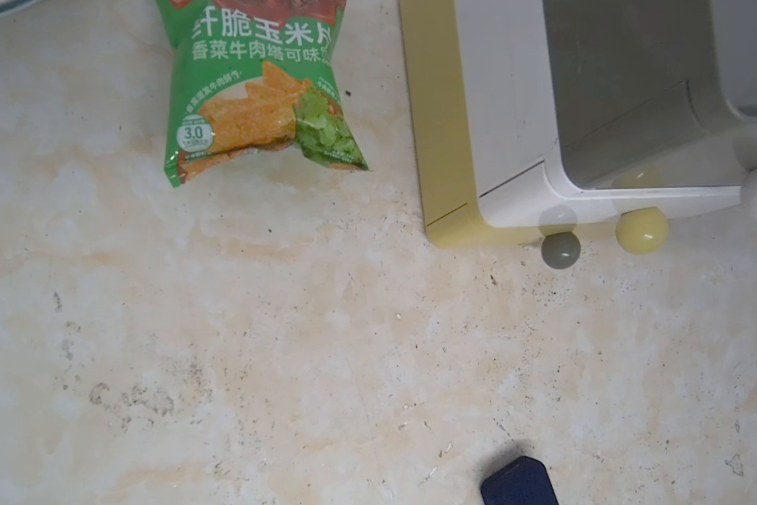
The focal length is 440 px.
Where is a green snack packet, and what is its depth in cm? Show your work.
Pixel: (252, 33)
Opposite edges: (174, 62), (334, 45)
Span in the image = √((334 − 174)² + (62 − 45)²) = 161 px
Real span ≈ 9.6 cm
Distance = focal length × real span / span in the image = 440 × 9.6 / 161 = 26.2 cm
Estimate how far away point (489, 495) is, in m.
0.34
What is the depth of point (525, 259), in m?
0.38
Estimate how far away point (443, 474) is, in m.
0.34
